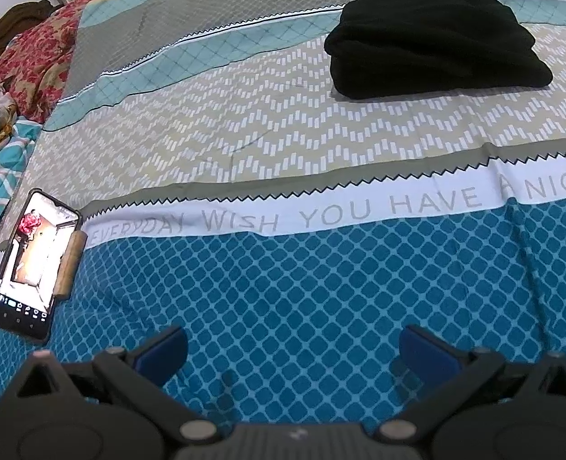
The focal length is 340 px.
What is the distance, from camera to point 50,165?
47.9 cm

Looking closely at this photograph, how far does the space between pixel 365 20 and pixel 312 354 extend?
0.286 metres

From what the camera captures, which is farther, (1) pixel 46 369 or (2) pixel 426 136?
(2) pixel 426 136

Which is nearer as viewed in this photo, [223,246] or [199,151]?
[223,246]

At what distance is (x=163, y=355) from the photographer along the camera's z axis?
115 millimetres

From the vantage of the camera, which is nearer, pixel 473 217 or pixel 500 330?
pixel 500 330

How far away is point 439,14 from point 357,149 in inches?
6.60

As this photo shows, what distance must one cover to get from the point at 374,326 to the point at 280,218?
0.109 meters

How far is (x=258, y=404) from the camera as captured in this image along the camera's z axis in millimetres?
173

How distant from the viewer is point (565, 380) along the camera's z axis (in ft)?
0.203

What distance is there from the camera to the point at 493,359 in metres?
0.079

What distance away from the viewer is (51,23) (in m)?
0.639

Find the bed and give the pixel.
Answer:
(335,301)

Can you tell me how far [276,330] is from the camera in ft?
0.652

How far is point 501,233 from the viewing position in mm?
182

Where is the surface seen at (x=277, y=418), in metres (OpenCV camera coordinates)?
(-0.004, 0.103, 0.165)

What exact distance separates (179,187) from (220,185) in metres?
0.040

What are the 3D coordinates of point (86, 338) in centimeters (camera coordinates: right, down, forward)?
(-16.2, 8.5, 23.3)
